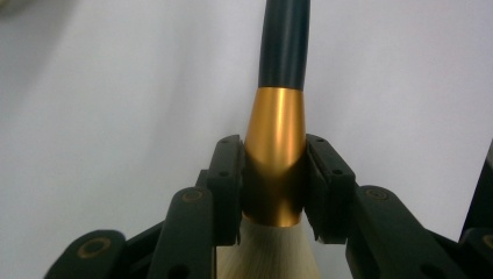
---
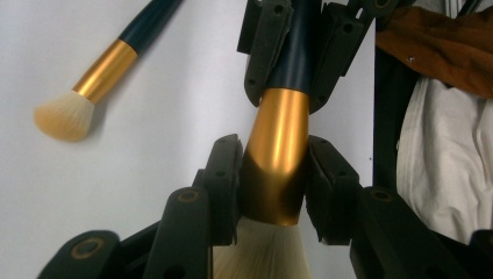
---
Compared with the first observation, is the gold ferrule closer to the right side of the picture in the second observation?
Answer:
no
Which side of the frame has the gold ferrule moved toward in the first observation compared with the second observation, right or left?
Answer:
right
